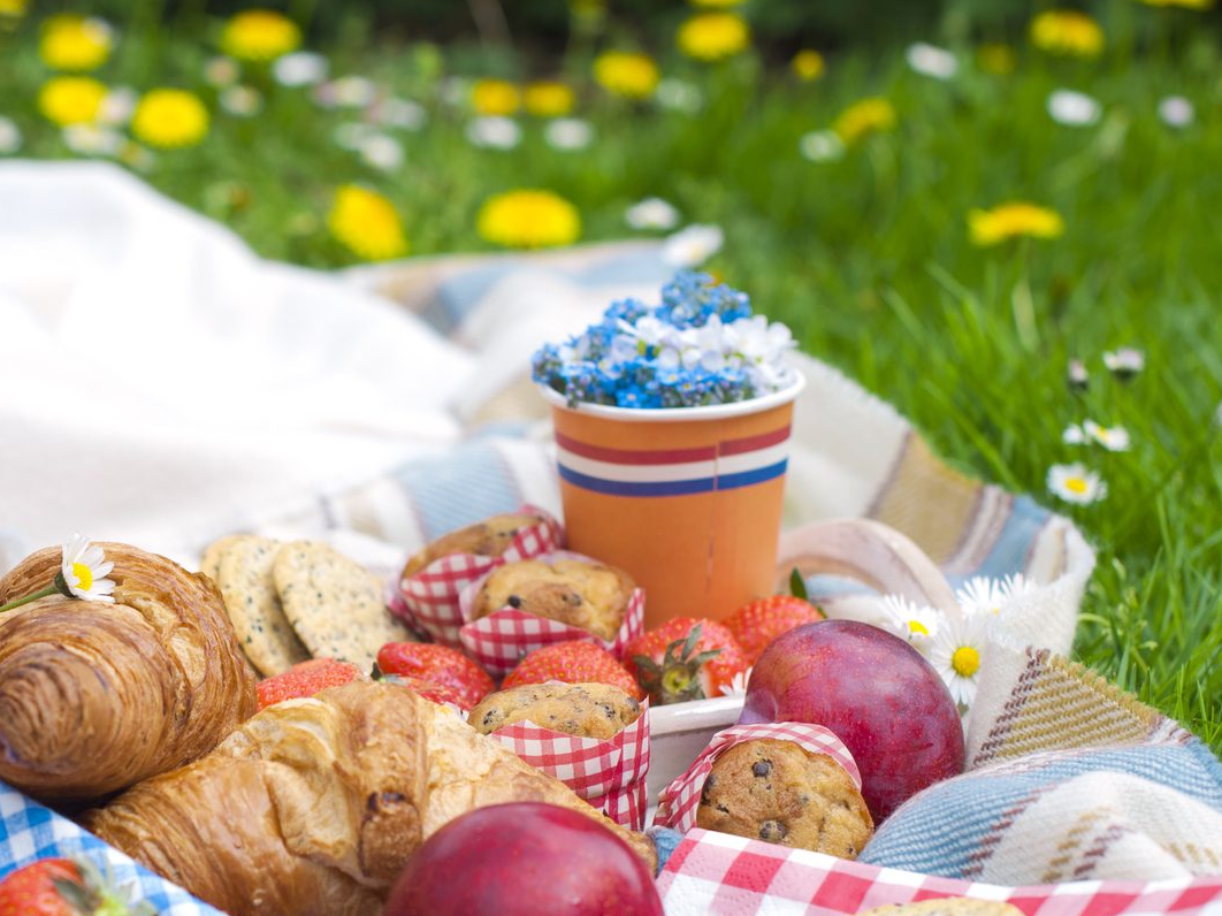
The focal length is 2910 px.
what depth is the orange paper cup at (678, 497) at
It's about 79.5 cm away.
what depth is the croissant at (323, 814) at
It's about 66.1 cm away.
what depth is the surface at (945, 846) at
It's about 68.5 cm away.
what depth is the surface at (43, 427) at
It's about 94.6 cm away.
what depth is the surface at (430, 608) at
It's about 81.6 cm away.
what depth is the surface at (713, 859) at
It's about 67.6 cm away.
